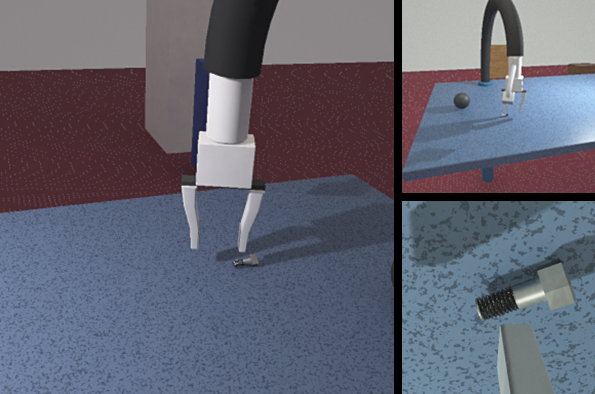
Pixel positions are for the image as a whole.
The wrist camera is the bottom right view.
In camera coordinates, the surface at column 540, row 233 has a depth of 12 cm.
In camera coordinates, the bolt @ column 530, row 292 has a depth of 12 cm.
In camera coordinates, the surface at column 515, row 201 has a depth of 11 cm.
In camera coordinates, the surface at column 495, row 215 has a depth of 12 cm.
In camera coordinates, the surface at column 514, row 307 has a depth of 13 cm.
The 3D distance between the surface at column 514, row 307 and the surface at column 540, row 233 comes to 2 cm.
